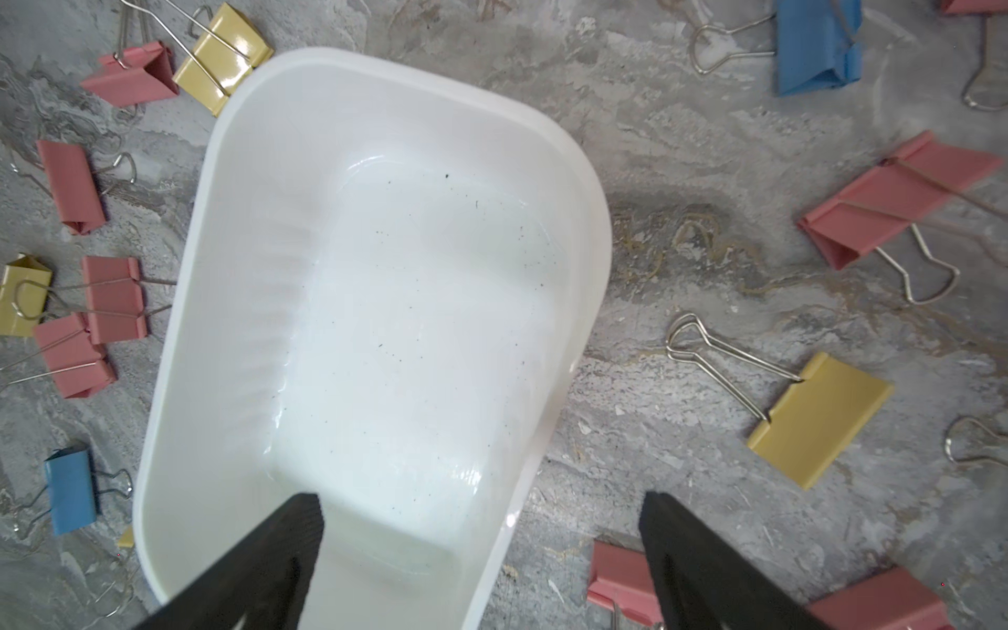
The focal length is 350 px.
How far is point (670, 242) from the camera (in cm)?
16.9
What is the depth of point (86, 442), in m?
0.26
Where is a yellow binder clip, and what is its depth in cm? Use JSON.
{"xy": [835, 397], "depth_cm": 14.9}
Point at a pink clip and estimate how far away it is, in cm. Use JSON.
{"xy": [134, 84], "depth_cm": 21.7}
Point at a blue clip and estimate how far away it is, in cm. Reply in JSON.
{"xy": [817, 24], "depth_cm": 14.3}
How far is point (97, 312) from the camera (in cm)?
21.8
